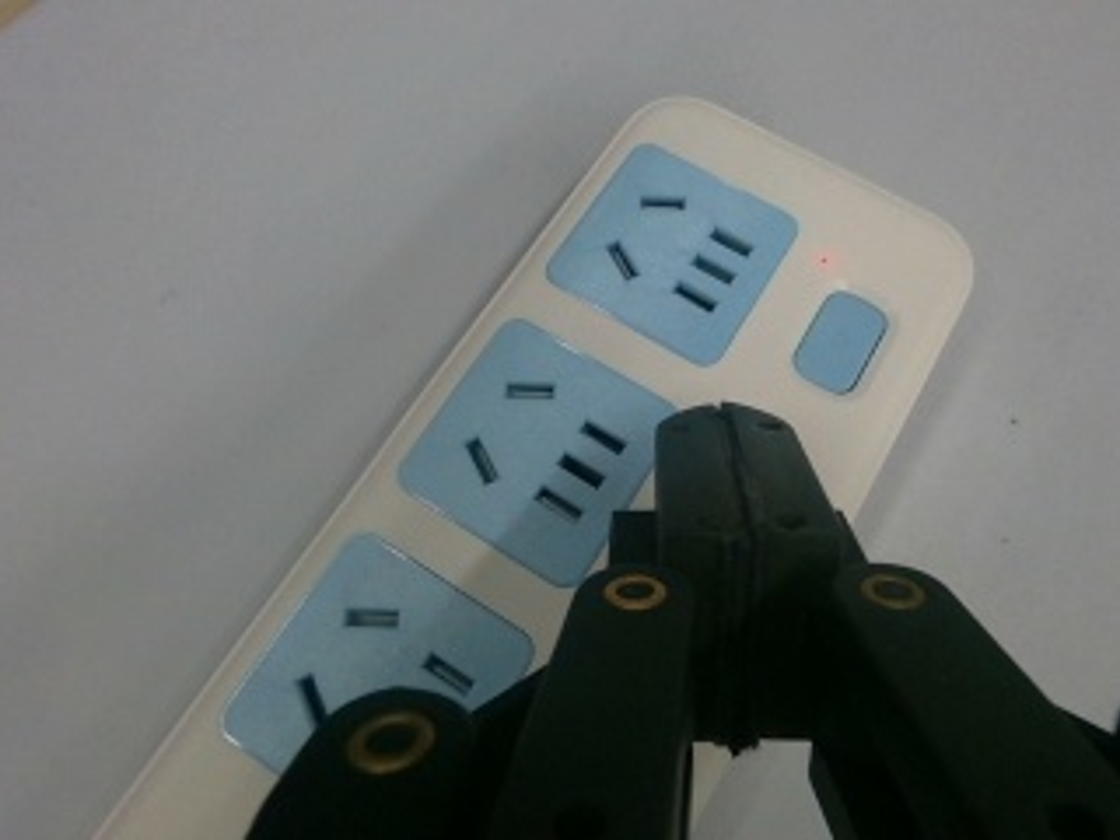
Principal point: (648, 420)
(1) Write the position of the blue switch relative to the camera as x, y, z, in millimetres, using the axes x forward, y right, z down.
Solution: (129, 34, -15)
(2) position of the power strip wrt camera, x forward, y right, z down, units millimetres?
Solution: (132, 15, -25)
